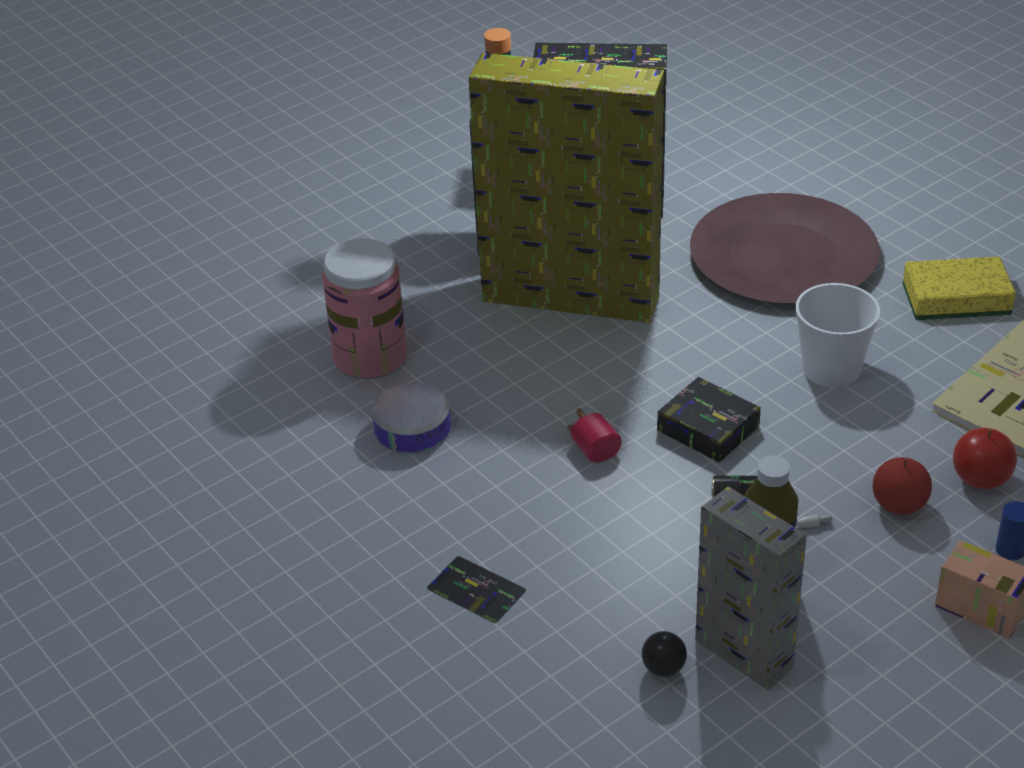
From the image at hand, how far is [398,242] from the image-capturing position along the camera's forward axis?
7.221 feet

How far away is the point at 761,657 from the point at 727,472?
293 mm

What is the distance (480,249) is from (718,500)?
1.939ft

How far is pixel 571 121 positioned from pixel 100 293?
64.2 centimetres

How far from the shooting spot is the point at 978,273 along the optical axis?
2052mm

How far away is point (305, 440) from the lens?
75.68 inches

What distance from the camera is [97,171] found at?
2353mm

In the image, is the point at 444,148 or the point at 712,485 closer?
the point at 712,485

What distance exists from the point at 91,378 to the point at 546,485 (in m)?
0.560

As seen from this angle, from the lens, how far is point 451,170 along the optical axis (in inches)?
91.41

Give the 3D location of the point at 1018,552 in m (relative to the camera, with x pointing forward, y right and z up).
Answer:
(1.738, 0.504, -0.168)

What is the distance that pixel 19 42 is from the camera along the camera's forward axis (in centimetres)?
263.3

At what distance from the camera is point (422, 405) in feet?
6.253

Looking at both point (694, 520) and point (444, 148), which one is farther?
point (444, 148)

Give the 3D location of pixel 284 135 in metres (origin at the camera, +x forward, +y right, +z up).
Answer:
(2.404, -0.313, 0.342)

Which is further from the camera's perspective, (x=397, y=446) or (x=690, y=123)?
(x=690, y=123)

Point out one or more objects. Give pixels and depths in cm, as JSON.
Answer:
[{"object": "jar", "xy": [364, 307], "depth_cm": 192.7}, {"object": "sponge", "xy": [958, 288], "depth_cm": 203.2}]

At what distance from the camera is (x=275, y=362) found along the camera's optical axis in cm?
202.8
